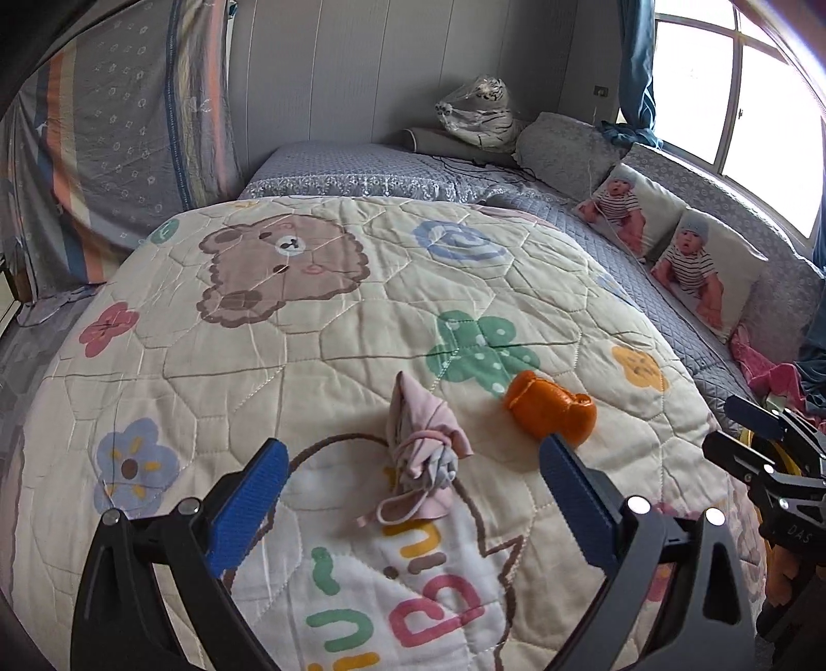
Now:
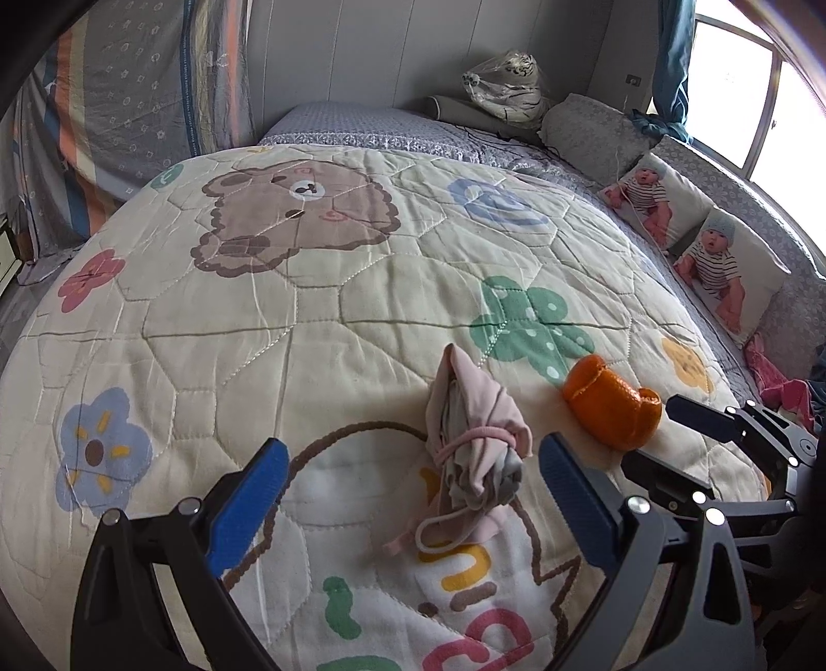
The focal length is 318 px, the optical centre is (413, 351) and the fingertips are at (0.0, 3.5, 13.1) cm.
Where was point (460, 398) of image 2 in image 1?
[407, 411]
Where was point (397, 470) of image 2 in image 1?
[366, 468]
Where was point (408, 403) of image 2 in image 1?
[374, 419]
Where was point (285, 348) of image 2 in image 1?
[279, 382]
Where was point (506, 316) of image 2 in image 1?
[458, 344]
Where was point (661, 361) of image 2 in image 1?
[610, 368]
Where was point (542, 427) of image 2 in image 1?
[486, 432]
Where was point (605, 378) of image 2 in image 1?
[538, 388]
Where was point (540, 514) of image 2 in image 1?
[483, 501]
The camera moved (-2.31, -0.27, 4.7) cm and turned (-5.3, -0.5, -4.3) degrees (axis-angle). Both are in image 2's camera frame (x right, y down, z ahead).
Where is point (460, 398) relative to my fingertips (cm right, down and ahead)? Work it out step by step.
Same point in image 1: (407, 411)
Lens distortion: small
With the camera's turn undone = (407, 411) rotated by (5.3, 0.5, 4.3) degrees = (407, 380)
Shift in x = 407 - 460 = -53 px
Pixels from centre = 407 - 413 = -6 px
Depth = (focal length * move right - pixels from centre * move ahead) / shift = (318 * (-2.31) - (-6) * 4.7) / (-53) = (-734.58 - (-28.2)) / (-53) = -706.38 / (-53) = 13.3 cm
Right of the camera = (x - centre x) * depth / focal length = (460 - 413) * 13.3 / 318 = 2.0 cm
Down from the camera = (y - centre y) * depth / focal length = (398 - 351) * 13.3 / 318 = 2.0 cm
Offset = (right, down, depth) - fingertips = (2.0, 2.0, 13.3) - (0.0, 3.5, 13.1) = (2.0, -1.5, 0.2) cm
Between the fingers? maybe
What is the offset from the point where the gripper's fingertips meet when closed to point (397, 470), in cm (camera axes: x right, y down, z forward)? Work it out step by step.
Same point in image 1: (366, 468)
Lens distortion: small
With the camera's turn undone = (366, 468) rotated by (5.3, 0.5, 4.3) degrees = (363, 432)
Shift in y = 432 - 470 = -38 px
Pixels from centre = 432 - 351 = 81 px
Depth = (focal length * move down - pixels from centre * move ahead) / shift = (318 * (-0.27) - 81 * 4.7) / (-38) = (-85.86 - 380.7) / (-38) = -466.56 / (-38) = 12.3 cm
Right of the camera: about -0.6 cm
Down from the camera: about 4.8 cm
Offset = (right, down, depth) - fingertips = (-0.6, 4.8, 12.3) - (0.0, 3.5, 13.1) = (-0.6, 1.3, -0.8) cm
Between the fingers? maybe
